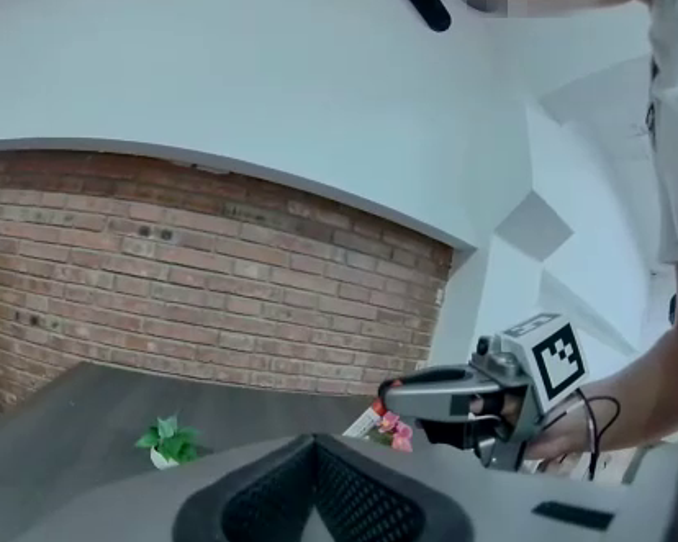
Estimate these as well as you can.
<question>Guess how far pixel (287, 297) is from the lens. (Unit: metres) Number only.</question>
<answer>0.789</answer>
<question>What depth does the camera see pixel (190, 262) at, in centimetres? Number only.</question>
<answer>68.1</answer>
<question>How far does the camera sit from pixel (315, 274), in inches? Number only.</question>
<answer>32.5</answer>
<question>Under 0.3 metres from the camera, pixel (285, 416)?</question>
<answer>No.</answer>
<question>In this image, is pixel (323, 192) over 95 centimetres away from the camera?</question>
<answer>No.</answer>
